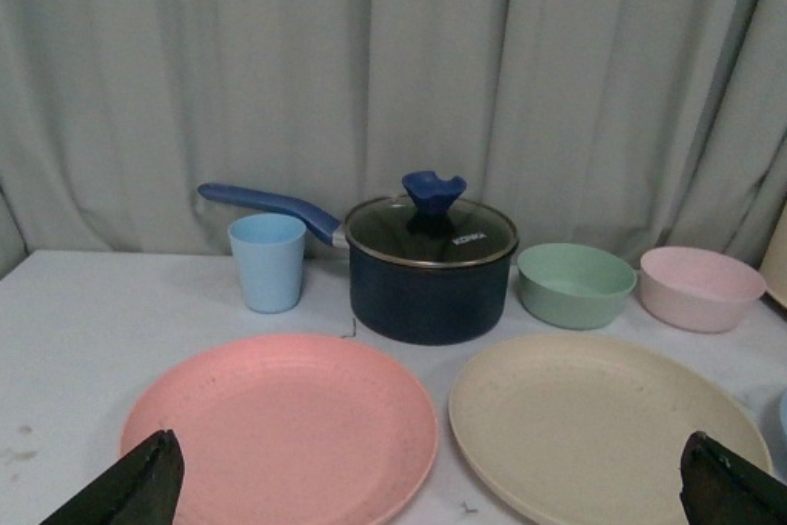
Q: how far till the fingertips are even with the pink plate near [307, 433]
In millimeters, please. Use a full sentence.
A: In the pointing direction, the distance still to close between the jaws and the pink plate near [307, 433] is 281 millimeters.
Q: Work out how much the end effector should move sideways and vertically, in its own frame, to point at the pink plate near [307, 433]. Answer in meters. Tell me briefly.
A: It's 0.051 meters left and 0.248 meters down.
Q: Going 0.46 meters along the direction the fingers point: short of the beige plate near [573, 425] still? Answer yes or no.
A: No
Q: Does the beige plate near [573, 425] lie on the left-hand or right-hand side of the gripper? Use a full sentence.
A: In this image, the beige plate near [573, 425] sits on the gripper's right.
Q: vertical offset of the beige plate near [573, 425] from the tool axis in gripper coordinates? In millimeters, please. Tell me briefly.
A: Move the gripper 251 millimeters down.
